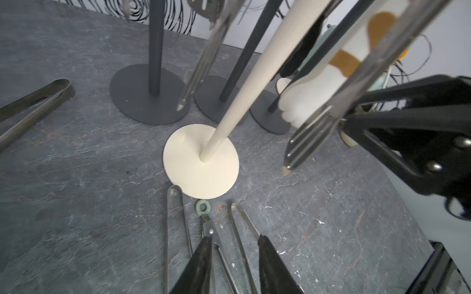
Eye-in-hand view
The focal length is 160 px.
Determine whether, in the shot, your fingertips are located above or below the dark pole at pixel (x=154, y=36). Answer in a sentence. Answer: In the shot, the fingertips are below the dark pole at pixel (x=154, y=36).
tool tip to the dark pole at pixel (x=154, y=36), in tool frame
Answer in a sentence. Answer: 0.111 metres left, 0.116 metres up and 0.209 metres forward to get there.
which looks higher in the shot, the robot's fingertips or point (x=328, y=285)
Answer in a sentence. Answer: In the shot, the robot's fingertips appear higher than point (x=328, y=285).
